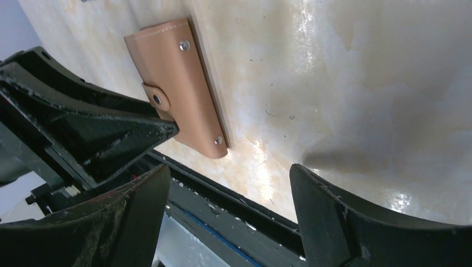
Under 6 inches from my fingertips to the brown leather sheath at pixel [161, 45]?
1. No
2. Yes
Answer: 2
